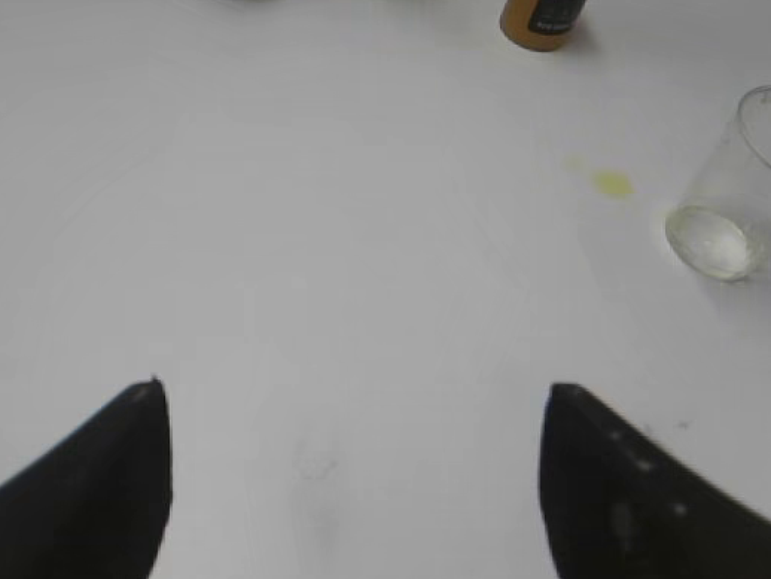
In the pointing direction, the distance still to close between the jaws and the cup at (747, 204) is 243 mm.
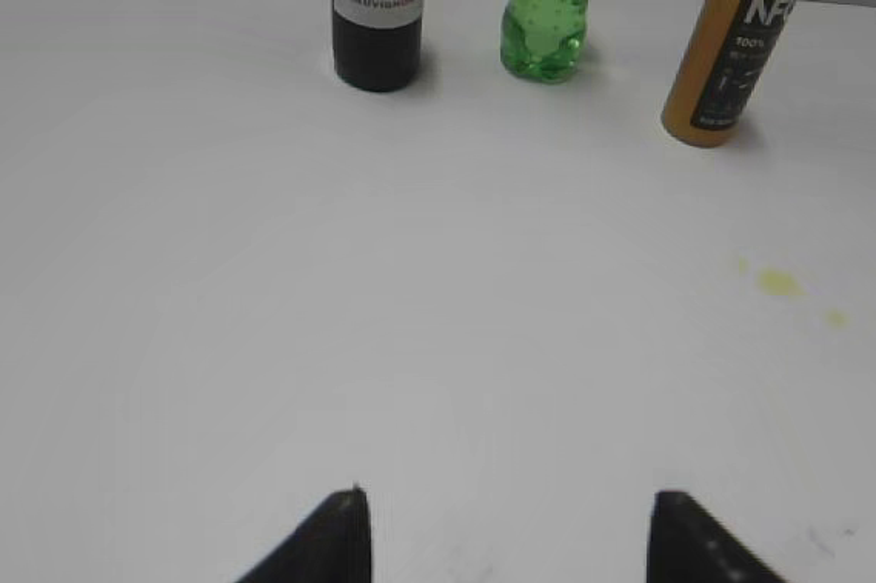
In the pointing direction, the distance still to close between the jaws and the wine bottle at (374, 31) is 406 mm.
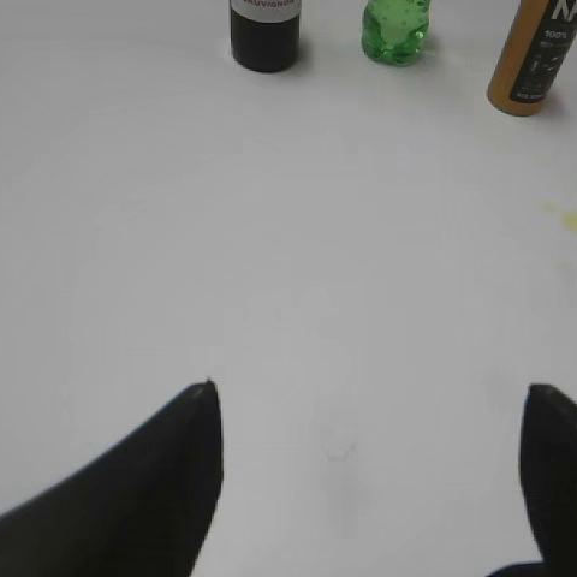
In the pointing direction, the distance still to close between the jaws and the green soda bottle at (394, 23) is 437 mm.
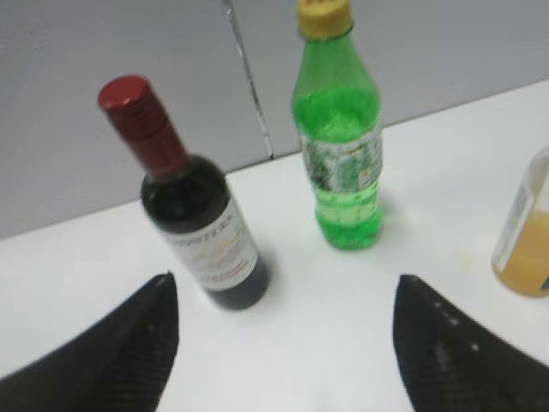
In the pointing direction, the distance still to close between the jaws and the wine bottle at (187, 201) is 167 mm.
